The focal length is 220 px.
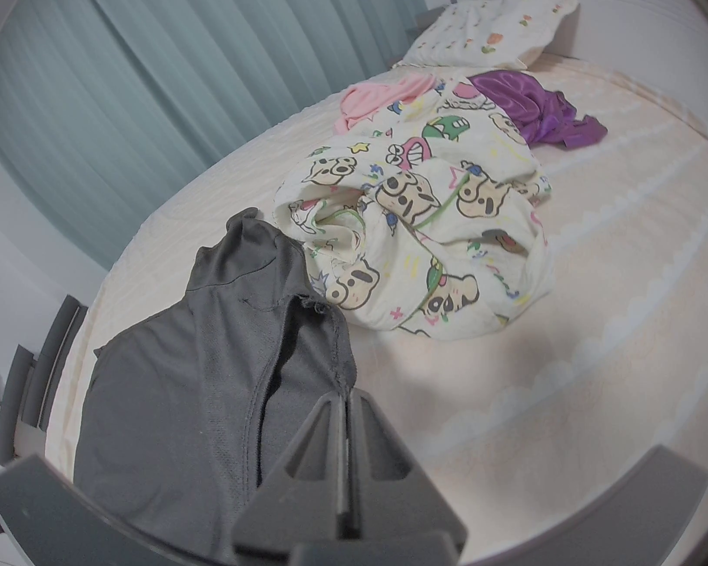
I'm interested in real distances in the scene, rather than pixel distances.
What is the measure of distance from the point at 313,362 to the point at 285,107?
4.718 ft

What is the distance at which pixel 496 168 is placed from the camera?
14.2cm

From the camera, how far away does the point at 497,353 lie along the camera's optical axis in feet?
0.38

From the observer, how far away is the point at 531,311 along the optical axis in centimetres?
12.1

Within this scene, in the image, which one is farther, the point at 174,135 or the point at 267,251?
the point at 174,135

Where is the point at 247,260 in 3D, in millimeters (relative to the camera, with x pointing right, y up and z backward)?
(-126, 27, -251)

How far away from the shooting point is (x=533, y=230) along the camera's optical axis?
10.9cm

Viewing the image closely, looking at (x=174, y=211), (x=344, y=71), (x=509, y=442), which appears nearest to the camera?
(x=509, y=442)

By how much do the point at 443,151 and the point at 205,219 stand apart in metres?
0.50

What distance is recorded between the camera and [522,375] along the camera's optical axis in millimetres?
105

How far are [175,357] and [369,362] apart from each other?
21.0 centimetres

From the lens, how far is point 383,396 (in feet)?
0.42

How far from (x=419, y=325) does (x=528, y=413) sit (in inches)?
3.24

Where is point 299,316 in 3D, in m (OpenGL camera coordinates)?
(-0.041, -0.026, -0.165)

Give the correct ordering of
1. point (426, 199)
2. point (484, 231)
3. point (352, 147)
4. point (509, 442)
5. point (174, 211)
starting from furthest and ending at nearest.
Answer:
point (174, 211), point (352, 147), point (426, 199), point (484, 231), point (509, 442)

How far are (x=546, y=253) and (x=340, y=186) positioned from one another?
0.448 feet

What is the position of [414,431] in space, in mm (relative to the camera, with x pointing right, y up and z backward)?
(35, -83, -111)

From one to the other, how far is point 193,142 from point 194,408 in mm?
1569

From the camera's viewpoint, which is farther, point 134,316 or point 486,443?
point 134,316

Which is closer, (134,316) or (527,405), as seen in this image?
(527,405)

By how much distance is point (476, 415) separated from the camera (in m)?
0.10

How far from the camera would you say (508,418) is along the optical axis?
0.10 m

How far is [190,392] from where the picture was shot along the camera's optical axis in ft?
0.53
